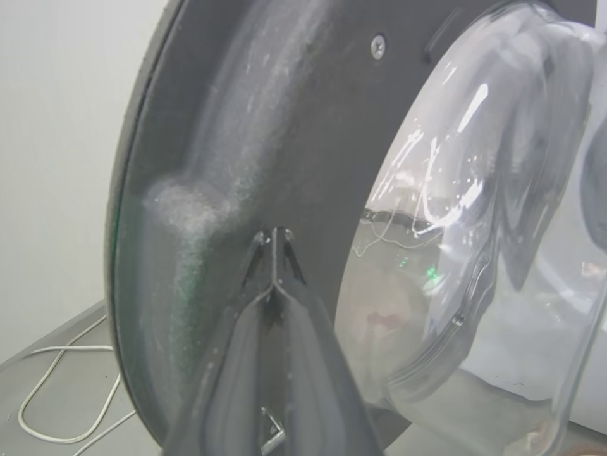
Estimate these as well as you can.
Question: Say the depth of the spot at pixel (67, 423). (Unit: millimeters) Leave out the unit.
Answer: 599

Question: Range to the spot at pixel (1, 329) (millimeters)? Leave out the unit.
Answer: 670

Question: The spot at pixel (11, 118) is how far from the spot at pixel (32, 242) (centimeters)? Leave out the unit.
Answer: 28.5

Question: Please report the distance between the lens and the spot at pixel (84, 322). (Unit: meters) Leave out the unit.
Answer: 0.833

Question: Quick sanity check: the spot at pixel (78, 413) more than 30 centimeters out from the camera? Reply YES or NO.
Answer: YES.

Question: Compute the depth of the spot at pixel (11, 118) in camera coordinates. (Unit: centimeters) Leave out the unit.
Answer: 53.7

